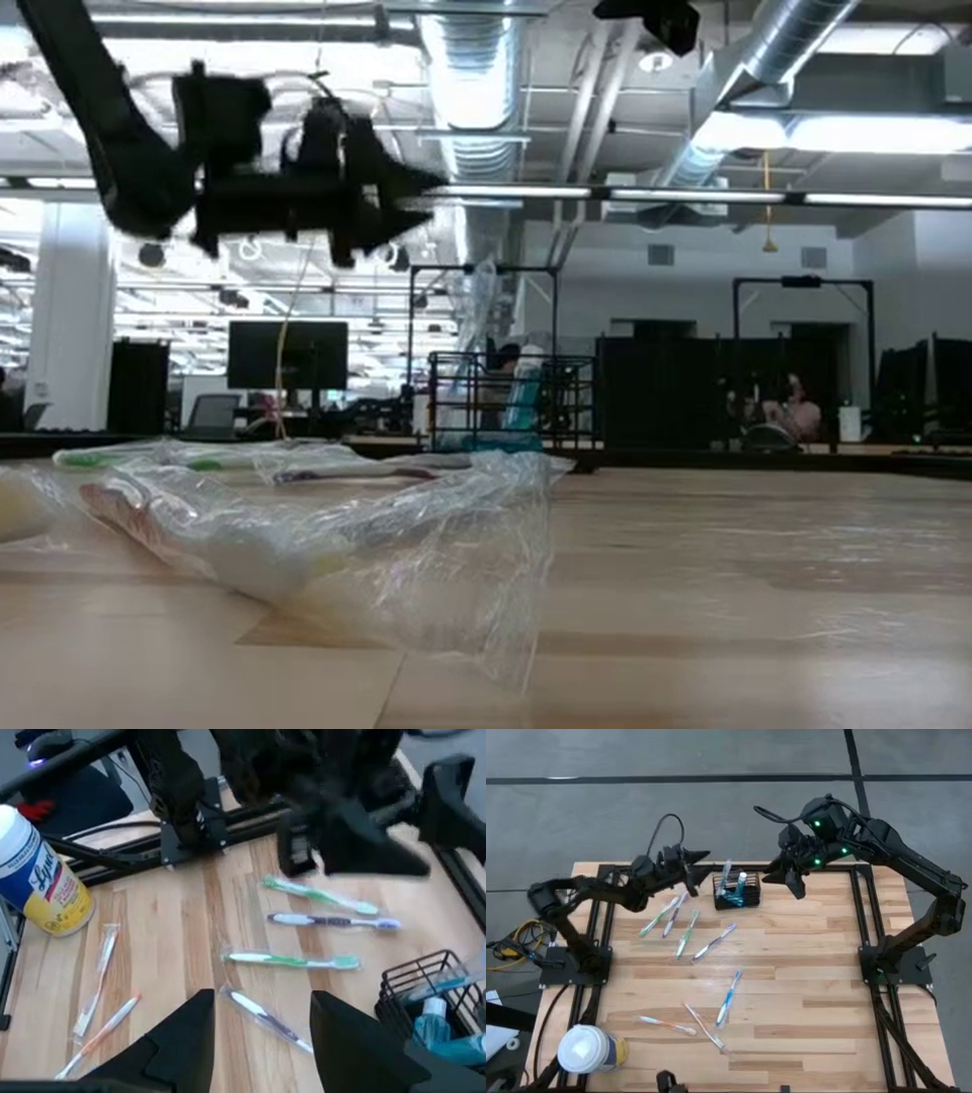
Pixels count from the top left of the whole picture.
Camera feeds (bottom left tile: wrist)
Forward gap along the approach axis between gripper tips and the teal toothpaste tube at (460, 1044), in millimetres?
201 millimetres
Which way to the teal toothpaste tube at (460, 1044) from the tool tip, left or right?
right
